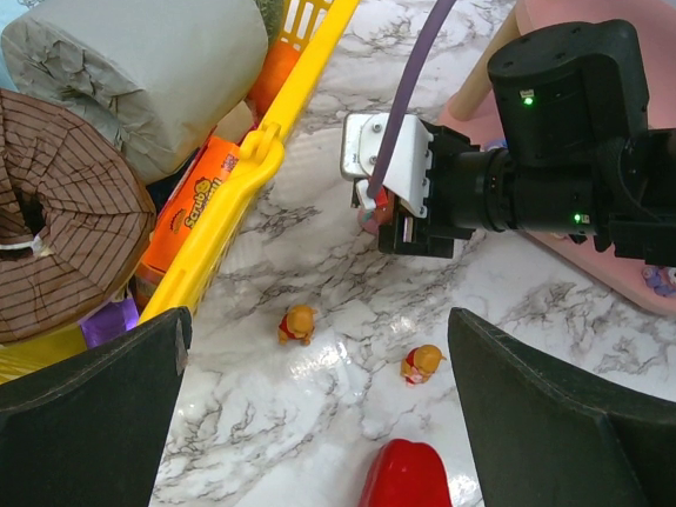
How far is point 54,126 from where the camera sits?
0.667 feet

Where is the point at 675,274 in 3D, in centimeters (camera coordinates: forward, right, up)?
(48.7, 36.0, -2.3)

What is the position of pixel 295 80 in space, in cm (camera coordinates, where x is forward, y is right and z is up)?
(24.7, -2.3, 9.3)

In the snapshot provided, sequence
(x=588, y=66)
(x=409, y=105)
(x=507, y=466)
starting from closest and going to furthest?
(x=507, y=466), (x=588, y=66), (x=409, y=105)

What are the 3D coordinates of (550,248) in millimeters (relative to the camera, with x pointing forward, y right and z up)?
(545, 253, 5)

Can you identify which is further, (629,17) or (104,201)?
(629,17)

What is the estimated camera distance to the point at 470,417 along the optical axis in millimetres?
125

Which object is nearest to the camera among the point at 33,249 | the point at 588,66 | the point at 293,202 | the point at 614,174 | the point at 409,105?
the point at 33,249

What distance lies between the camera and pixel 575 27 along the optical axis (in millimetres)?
244

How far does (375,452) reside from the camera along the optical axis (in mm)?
405

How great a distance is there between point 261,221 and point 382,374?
7.61 inches

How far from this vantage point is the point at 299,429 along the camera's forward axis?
1.306 feet

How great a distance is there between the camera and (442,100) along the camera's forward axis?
1.979 feet

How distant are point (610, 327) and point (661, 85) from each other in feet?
0.868

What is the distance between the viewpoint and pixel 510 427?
9.6 cm

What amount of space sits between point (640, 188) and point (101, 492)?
280 mm

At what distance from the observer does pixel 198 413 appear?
384 mm

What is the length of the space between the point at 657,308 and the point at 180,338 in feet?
1.846

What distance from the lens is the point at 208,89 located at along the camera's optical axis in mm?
266

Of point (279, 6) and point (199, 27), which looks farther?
point (279, 6)

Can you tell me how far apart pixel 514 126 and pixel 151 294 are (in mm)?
262

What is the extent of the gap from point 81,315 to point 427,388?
32.4cm

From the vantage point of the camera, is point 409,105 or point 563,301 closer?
point 563,301
